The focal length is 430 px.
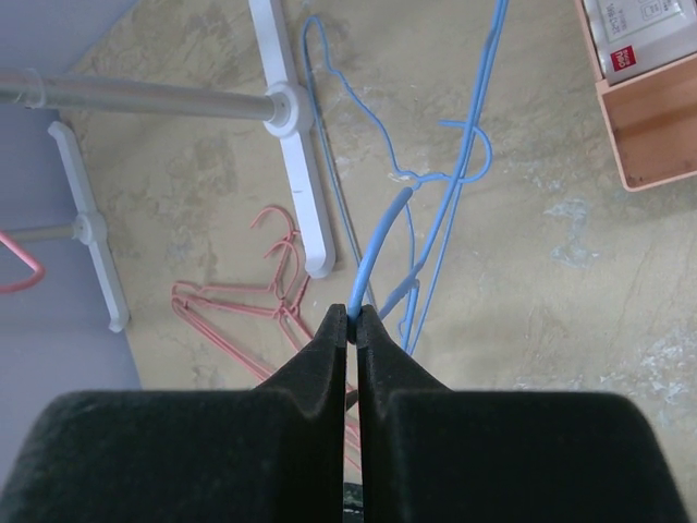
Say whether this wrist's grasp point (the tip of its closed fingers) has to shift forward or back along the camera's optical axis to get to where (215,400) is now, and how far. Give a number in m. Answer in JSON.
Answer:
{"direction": "back", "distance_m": 0.115}

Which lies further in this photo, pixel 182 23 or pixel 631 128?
pixel 182 23

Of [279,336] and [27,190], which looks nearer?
[279,336]

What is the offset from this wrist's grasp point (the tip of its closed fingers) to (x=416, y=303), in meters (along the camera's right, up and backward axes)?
(0.065, -0.022, -0.300)

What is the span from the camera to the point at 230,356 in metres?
0.634

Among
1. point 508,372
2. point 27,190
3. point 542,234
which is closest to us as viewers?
point 542,234

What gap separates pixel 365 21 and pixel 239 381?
19.73 inches

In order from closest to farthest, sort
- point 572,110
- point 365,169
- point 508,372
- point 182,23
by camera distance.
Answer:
point 572,110
point 508,372
point 365,169
point 182,23

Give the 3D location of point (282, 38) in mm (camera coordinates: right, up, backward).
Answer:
(-79, 246, -457)

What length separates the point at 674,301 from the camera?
329mm

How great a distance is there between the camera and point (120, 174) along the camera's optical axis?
692mm

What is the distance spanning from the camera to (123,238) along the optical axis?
0.724 m

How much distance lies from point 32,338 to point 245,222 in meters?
0.458

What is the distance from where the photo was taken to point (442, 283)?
431mm

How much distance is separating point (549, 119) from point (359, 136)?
7.22 inches

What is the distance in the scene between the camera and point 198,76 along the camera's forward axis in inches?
21.80

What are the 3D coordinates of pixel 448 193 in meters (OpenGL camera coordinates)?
(0.087, 0.069, -0.401)

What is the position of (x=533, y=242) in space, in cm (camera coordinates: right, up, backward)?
(15.7, 2.2, -37.7)

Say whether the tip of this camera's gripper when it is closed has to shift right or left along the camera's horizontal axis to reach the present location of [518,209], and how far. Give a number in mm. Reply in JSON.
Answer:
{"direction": "right", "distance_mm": 146}

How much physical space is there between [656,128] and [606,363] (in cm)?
19.3

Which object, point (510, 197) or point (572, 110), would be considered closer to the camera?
point (572, 110)

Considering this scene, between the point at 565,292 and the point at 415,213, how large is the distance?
0.157 meters

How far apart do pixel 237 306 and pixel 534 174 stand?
41.8 cm

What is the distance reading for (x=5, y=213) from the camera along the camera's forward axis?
703mm

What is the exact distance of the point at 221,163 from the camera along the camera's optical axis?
0.563 metres

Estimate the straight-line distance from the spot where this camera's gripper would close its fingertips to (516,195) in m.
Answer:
0.280

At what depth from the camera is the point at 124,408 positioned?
0.034m
